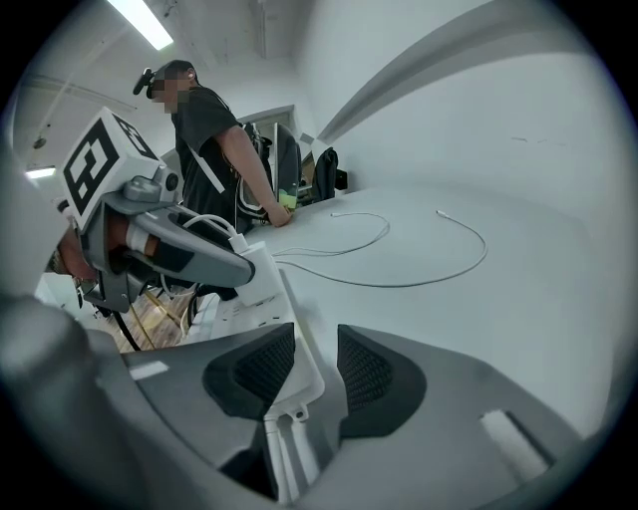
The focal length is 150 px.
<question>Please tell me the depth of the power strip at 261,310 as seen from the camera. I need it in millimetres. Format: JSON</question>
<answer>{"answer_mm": 140}</answer>
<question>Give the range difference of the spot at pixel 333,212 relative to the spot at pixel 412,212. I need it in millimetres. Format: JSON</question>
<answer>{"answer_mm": 186}</answer>
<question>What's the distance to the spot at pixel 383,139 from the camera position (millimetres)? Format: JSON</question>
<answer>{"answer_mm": 1018}</answer>
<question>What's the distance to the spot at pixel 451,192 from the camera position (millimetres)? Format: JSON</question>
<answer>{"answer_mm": 462}</answer>
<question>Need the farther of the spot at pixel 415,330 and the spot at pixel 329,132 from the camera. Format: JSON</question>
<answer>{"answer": "spot at pixel 329,132"}</answer>
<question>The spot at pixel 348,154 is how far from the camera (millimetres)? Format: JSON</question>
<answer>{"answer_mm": 1647}</answer>
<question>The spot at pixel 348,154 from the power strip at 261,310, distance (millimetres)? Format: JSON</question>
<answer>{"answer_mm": 2007}</answer>
